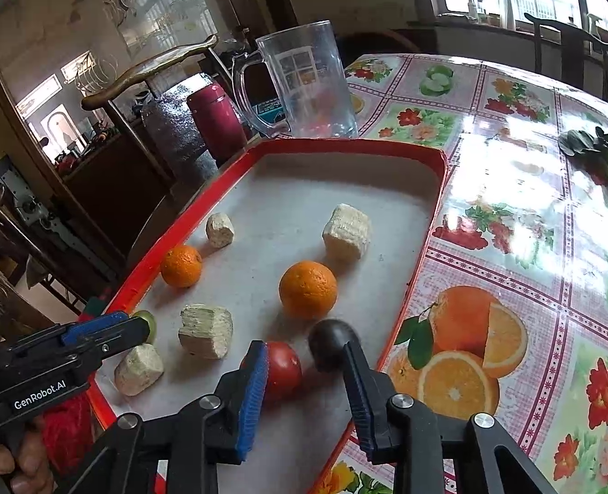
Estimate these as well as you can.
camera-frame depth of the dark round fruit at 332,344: 13.1 cm.
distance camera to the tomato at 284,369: 12.5 cm.
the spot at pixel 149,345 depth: 17.0 cm.
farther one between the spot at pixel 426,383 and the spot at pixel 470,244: The spot at pixel 470,244.
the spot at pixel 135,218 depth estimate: 103.5 cm.
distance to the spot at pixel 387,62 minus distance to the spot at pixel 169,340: 19.2 cm.
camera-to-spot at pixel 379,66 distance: 37.6 cm.
